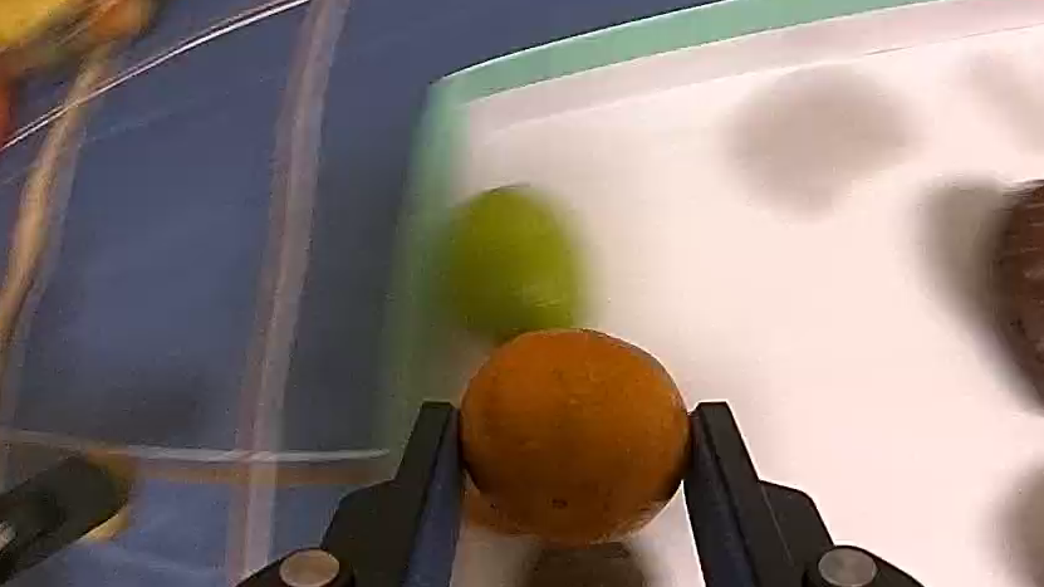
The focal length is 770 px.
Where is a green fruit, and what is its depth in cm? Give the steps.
Location: (510, 250)
Edge pixels: (444, 275), (576, 249)
Size in pixels = sqrt((576 - 444)**2 + (275 - 249)**2) = 135 px
Real size ~ 3.7 cm
Depth = focal length * real size / size in pixels = 770 * 3.7 / 135 = 21.1 cm
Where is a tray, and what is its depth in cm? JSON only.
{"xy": [783, 176], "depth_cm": 21.9}
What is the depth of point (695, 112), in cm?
24.0
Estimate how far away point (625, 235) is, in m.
0.230
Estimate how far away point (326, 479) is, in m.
0.234
